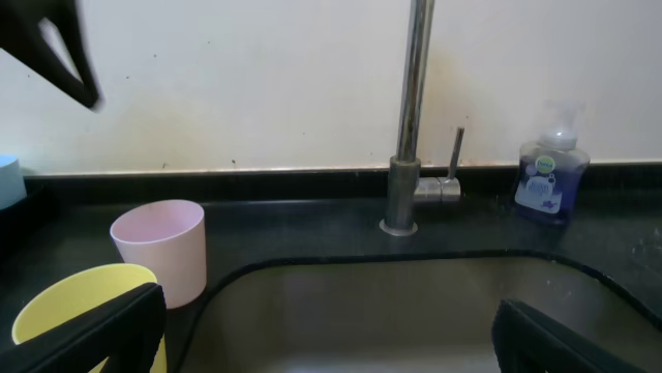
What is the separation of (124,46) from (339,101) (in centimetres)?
28.8

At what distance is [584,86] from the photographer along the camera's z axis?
506 millimetres

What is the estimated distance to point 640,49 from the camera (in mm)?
489

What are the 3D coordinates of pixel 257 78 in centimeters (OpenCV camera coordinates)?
(-9.8, -15.2, 46.0)

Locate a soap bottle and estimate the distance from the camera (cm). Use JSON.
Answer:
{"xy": [550, 176], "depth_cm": 44.9}

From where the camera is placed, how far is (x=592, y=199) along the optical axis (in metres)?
0.527

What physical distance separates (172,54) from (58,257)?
11.26 inches

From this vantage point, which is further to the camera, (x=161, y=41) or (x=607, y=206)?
(x=607, y=206)

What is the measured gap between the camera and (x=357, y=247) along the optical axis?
0.417 meters

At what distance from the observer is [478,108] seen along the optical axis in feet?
1.665

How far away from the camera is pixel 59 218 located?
1.582 ft

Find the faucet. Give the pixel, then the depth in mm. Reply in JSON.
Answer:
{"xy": [414, 115], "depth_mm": 389}

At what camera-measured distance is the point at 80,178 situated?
48.5cm

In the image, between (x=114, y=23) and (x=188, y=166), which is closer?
(x=114, y=23)

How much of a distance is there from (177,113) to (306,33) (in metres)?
0.209

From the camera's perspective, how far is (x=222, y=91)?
1.521 feet

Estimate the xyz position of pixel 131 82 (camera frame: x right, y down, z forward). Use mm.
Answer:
(-264, -143, 449)

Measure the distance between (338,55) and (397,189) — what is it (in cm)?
19.8

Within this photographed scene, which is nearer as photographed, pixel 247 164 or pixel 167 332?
pixel 167 332
